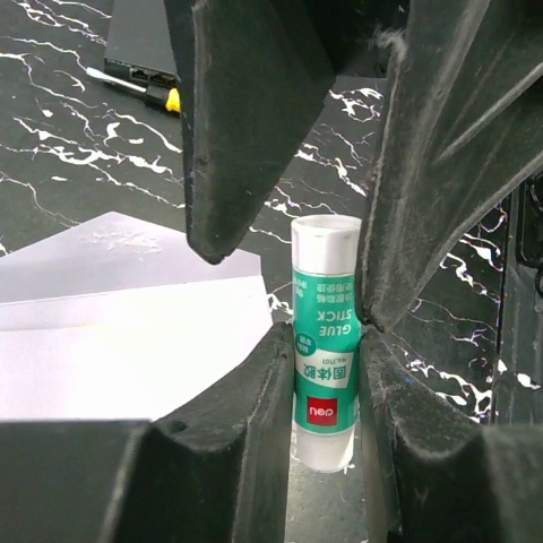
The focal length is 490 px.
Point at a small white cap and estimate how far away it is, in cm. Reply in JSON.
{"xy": [324, 232], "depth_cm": 12.1}
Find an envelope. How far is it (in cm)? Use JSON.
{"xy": [94, 327], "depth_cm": 34.1}
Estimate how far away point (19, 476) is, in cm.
3.1
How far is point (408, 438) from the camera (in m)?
0.066
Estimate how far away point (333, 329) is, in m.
0.128
